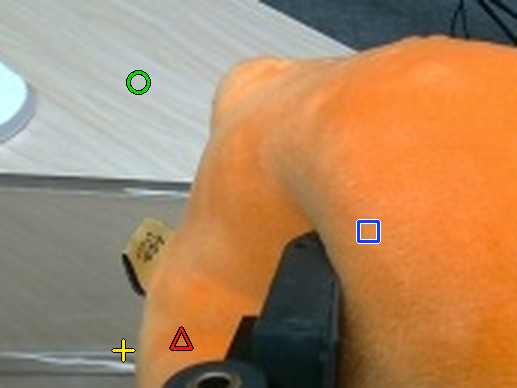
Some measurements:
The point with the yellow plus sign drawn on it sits 0.383 metres from the camera.
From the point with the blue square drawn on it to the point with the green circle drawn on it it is 0.467 metres.
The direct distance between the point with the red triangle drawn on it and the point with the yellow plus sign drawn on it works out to 0.281 metres.
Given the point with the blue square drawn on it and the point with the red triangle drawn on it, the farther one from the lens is the point with the red triangle drawn on it.
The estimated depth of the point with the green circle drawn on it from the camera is 0.528 metres.
